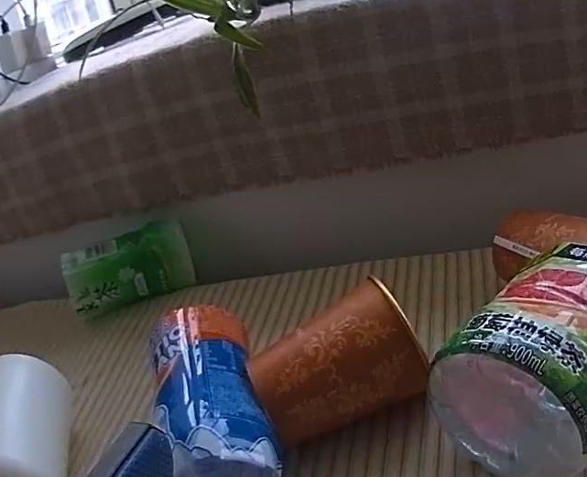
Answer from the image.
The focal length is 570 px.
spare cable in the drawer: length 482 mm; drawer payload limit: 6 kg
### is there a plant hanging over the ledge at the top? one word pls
Yes

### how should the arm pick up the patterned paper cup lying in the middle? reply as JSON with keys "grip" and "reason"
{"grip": "light squeeze across the body", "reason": "paper walls crush easily"}

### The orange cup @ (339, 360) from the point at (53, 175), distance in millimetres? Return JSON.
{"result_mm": 371}

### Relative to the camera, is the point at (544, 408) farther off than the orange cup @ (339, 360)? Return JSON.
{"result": false}

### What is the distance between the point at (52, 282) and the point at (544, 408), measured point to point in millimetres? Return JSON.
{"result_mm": 531}

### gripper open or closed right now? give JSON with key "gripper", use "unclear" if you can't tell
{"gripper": "unclear"}

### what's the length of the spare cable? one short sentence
The spare cable is 482 mm long.

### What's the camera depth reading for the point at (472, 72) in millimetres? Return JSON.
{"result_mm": 387}

